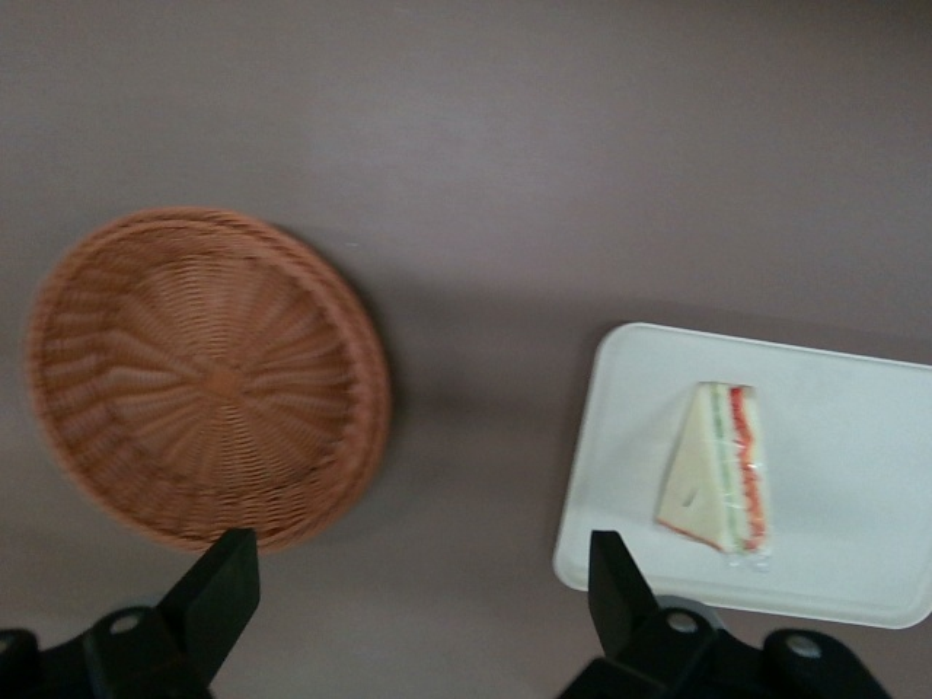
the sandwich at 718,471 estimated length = 14 centimeters
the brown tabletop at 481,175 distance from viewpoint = 46 centimeters
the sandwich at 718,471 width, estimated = 9 centimeters
